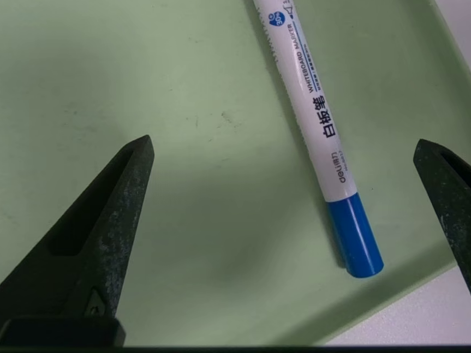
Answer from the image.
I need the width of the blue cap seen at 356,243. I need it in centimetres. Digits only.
1.6
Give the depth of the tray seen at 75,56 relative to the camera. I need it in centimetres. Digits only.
16.4
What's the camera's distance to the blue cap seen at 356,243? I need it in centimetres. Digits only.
16.0
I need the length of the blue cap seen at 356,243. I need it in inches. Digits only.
1.5
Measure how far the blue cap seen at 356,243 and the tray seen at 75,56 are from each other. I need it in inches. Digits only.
6.2
